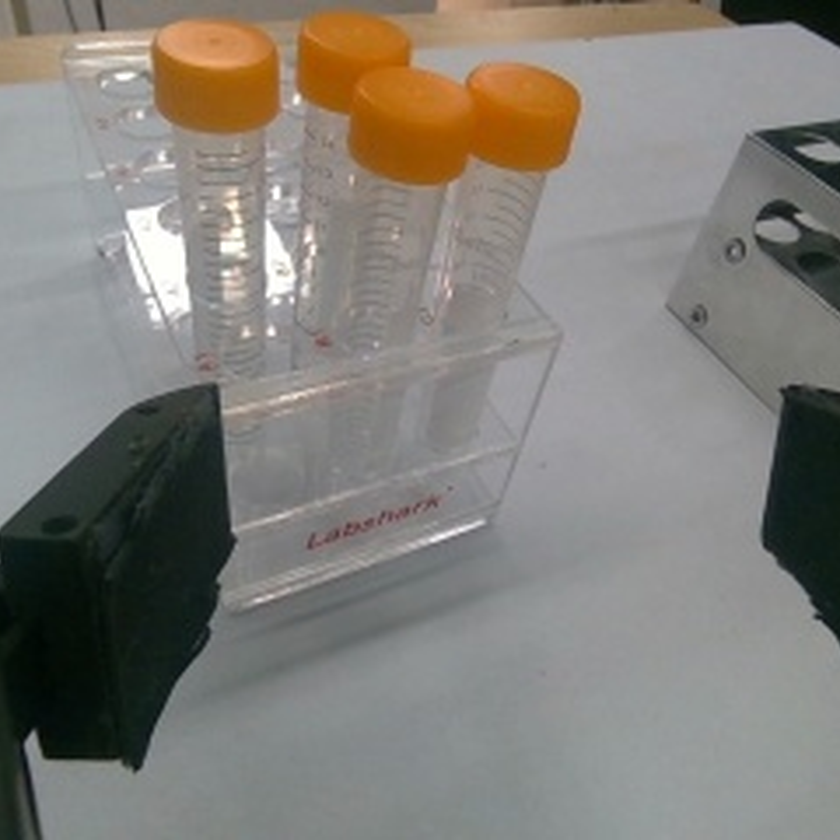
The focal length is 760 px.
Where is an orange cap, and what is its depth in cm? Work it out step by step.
Location: (215, 71)
Endpoints: (155, 77), (278, 77)
Size in pixels = 278 − 155 = 123 px
Real size ≈ 2.0 cm
Distance = focal length × real size / size in pixels = 760 × 2.0 / 123 = 12.4 cm
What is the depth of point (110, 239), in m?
0.276
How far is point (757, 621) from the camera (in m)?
0.205
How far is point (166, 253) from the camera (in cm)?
16.7
